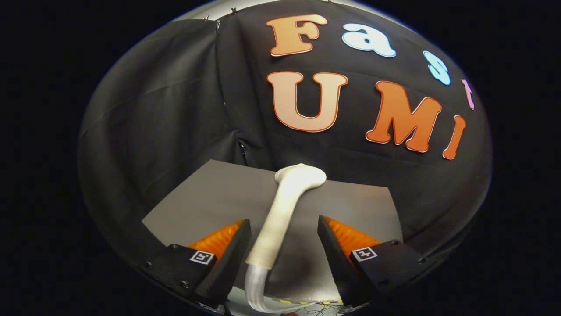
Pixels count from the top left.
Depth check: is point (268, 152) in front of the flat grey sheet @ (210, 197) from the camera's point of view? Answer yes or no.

no

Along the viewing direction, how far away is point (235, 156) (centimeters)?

89.1 centimeters

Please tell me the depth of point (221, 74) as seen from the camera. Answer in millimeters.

583 millimeters

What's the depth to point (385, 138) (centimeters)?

50.4 centimeters

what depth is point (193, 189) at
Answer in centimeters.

30.7 centimeters

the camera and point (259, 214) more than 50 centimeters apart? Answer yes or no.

no

